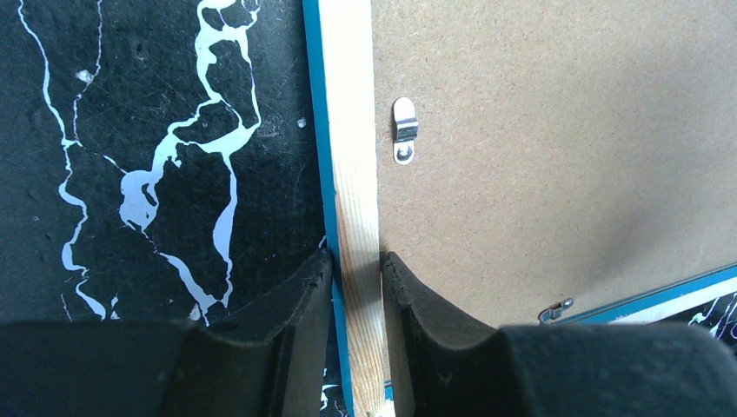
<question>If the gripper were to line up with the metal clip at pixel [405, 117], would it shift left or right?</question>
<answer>Right.</answer>
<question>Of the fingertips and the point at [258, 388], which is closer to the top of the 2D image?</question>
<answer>The fingertips.</answer>
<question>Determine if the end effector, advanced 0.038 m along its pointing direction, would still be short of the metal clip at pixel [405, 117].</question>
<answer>No.</answer>
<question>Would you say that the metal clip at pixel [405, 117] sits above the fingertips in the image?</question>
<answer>Yes.</answer>
